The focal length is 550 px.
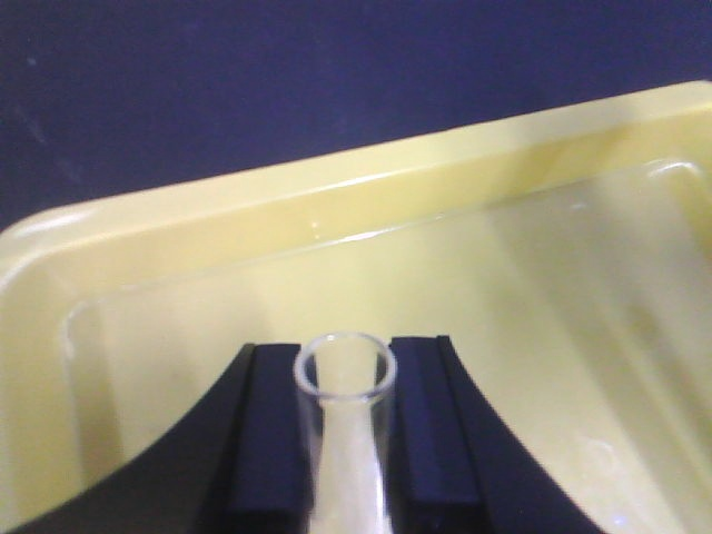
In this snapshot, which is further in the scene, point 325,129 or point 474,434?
point 325,129

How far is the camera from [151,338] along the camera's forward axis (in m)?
0.208

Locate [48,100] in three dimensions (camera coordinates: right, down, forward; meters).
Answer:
(-0.126, -0.061, 0.235)

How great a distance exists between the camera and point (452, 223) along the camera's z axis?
24.5cm

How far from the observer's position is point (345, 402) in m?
0.086

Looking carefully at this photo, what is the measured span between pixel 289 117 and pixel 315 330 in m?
0.098

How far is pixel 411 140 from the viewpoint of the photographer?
0.221 meters

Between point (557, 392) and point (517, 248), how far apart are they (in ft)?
0.205

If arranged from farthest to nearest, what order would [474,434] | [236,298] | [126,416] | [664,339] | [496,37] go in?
[496,37]
[664,339]
[236,298]
[126,416]
[474,434]

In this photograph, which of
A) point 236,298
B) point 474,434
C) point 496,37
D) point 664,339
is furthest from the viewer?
point 496,37

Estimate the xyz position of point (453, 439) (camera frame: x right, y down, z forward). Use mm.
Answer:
(16, 30, 83)

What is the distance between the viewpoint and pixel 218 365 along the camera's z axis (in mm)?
208

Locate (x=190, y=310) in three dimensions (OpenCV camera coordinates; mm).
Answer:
(-60, 26, 213)

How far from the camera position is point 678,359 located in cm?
23.9

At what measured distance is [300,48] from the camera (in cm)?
26.7

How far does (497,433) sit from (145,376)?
0.155m

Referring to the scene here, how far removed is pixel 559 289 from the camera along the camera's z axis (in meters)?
0.243

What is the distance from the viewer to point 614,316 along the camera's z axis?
24.2cm

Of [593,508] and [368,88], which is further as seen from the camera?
[368,88]

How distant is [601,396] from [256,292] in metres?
0.147

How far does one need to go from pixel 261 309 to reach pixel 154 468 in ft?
0.486

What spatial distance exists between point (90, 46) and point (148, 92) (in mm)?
35

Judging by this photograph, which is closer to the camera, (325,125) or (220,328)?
(220,328)
